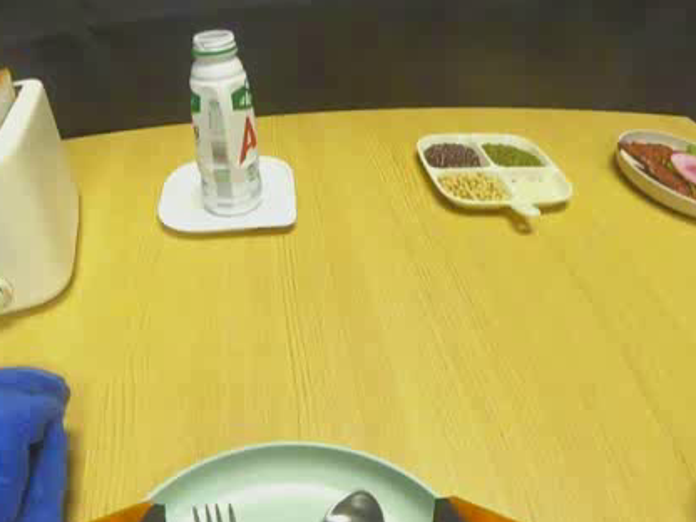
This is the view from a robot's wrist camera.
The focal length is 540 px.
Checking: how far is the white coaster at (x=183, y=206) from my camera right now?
20.1in.
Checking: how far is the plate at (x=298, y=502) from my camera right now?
10.7in.
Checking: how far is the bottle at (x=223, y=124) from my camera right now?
17.9in.
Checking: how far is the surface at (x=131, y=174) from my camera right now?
22.5in.
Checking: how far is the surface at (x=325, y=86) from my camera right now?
27.2in.
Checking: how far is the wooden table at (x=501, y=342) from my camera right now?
15.7in.
